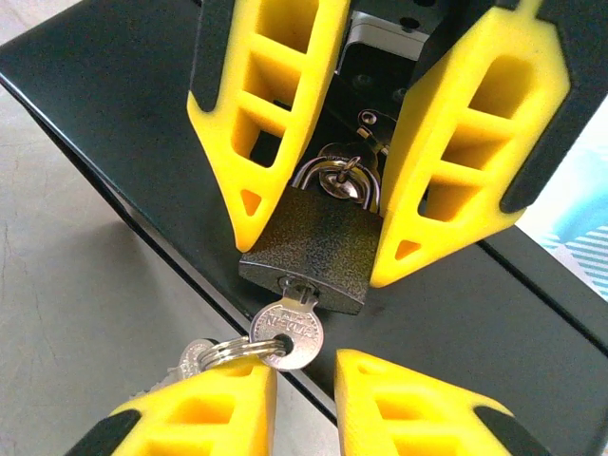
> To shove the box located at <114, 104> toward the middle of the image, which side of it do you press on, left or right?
left
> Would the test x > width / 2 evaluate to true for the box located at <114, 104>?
no
